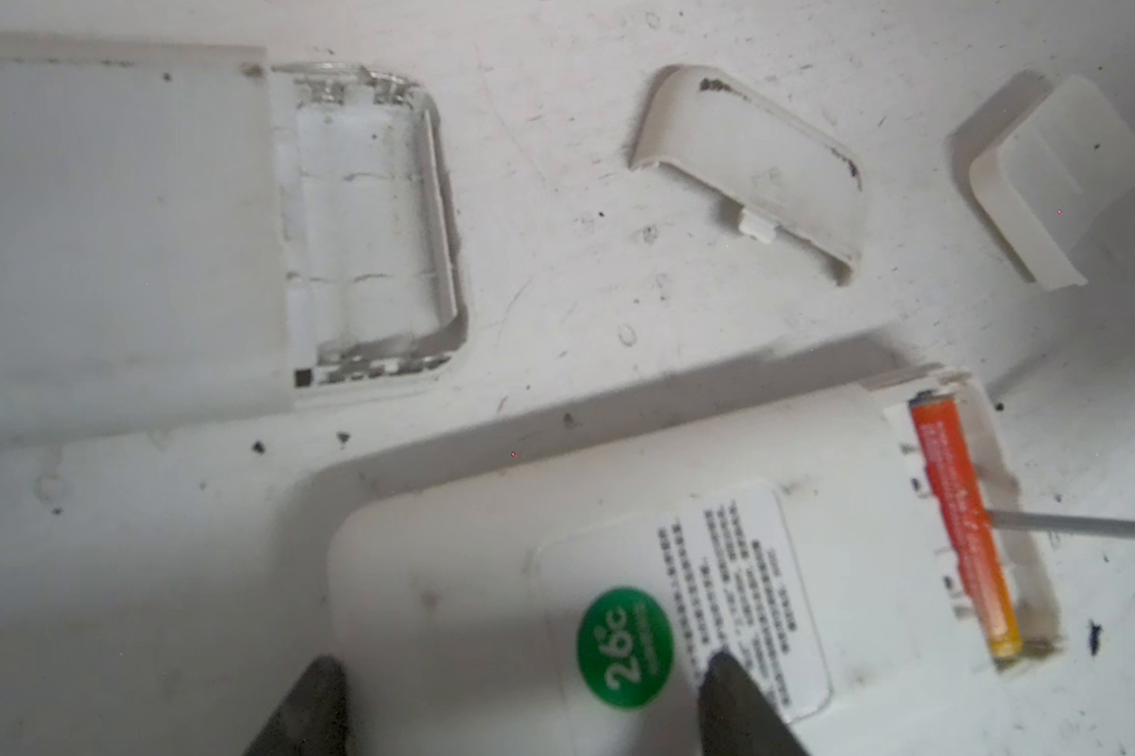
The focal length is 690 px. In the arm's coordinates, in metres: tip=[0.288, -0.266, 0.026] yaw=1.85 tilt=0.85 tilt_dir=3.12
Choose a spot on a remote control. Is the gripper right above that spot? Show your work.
Remote control: at (456, 544)
Spot straight below the gripper: (514, 689)
Offset right in the picture ≈ -0.009 m
Offset up in the picture ≈ 0.017 m
Picture right, in the arm's axes = (cos(yaw), sin(yaw)) = (cos(1.85), sin(1.85)) = (-0.276, 0.961)
Picture up, in the arm's axes = (-sin(yaw), cos(yaw)) = (-0.961, -0.276)
Move = offset right × picture right + offset up × picture up = -0.009 × (-0.276, 0.961) + 0.017 × (-0.961, -0.276) = (-0.014, -0.013) m
Goal = tip + move = (0.288, -0.266) + (-0.014, -0.013) = (0.274, -0.279) m
Length of the move = √((-0.014)² + (-0.013)²) = 0.019 m
Lined up (within 0.02 m)? 0.019 < 0.02, so yes
